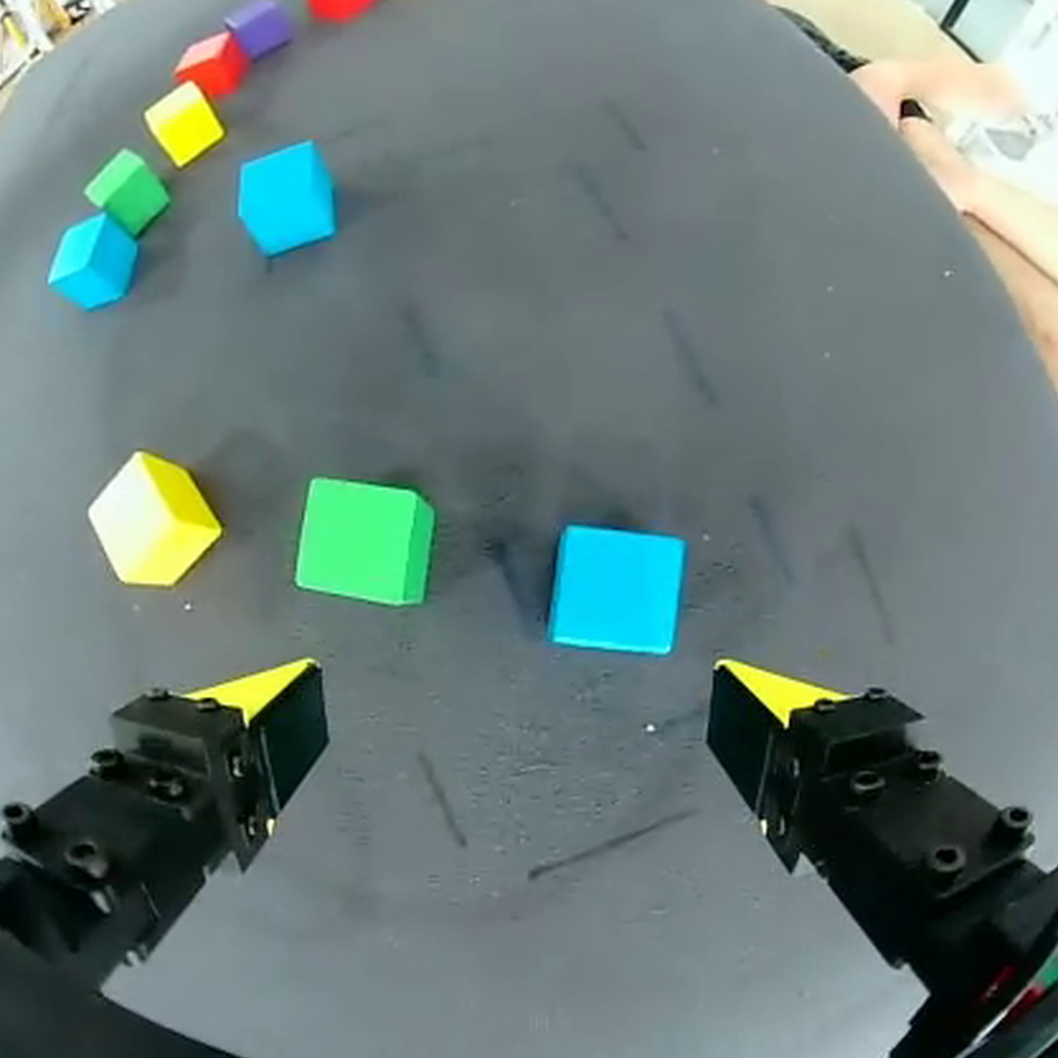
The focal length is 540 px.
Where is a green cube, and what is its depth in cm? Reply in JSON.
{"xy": [364, 539], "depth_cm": 13.1}
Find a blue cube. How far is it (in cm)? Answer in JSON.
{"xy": [615, 587], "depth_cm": 13.0}
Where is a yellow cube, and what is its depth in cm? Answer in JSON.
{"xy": [150, 518], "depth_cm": 13.0}
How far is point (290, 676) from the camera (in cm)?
8.9
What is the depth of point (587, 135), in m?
0.197
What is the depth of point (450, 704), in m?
0.150
